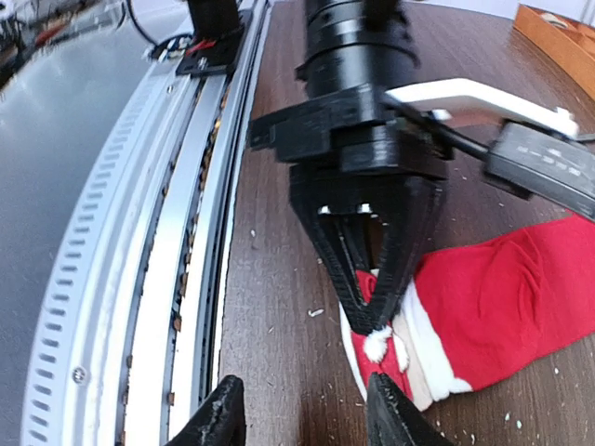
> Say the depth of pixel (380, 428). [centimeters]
The depth is 7.8 cm.
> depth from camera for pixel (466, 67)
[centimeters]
Roughly 31.0 cm.
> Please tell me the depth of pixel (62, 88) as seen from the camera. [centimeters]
Looks like 34.4 cm.
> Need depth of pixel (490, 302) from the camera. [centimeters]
It's about 15.2 cm away.
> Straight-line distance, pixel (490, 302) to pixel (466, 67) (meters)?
~0.291 m
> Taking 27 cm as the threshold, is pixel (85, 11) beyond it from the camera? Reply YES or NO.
YES
